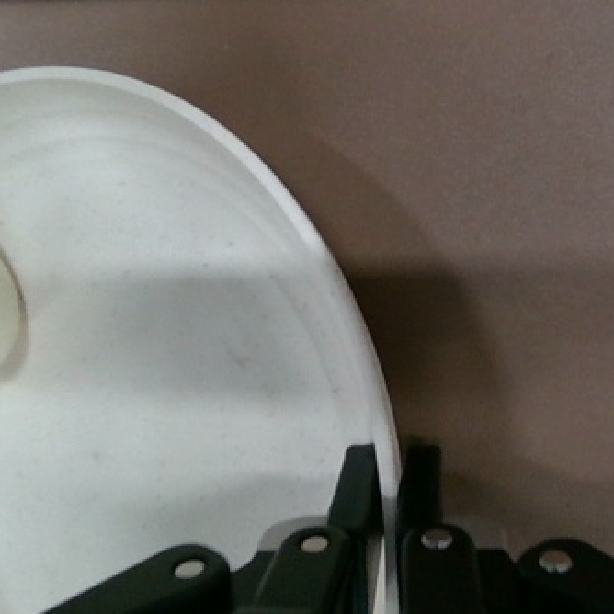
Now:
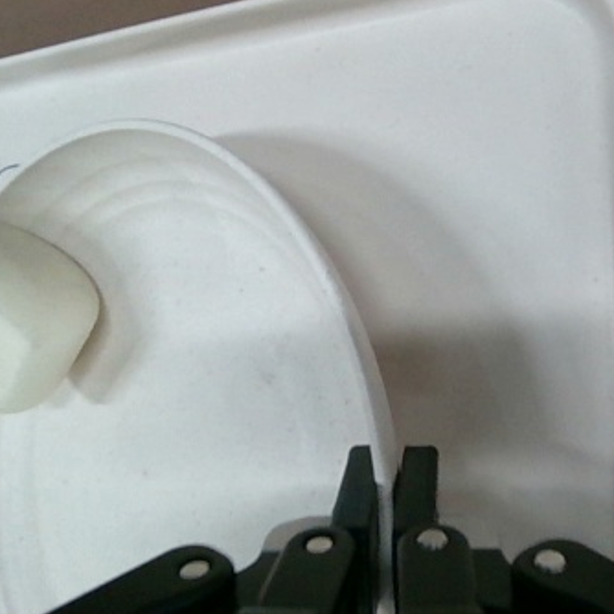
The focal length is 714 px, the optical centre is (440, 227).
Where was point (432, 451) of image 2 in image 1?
on the gripper
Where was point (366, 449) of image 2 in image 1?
on the gripper
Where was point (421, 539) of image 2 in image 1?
on the gripper
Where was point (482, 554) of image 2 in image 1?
on the gripper
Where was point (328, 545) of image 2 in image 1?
on the gripper
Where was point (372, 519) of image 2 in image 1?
on the gripper
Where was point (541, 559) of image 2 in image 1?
on the gripper
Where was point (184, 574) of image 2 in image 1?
on the gripper
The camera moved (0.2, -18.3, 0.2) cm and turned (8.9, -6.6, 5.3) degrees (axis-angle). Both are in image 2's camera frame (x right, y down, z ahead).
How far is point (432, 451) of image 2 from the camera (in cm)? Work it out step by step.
Same point in image 1: it moves with the camera, so can't triangulate
Estimated depth: about 15.3 cm
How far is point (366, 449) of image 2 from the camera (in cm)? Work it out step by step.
Same point in image 1: it moves with the camera, so can't triangulate
Estimated depth: about 15.4 cm
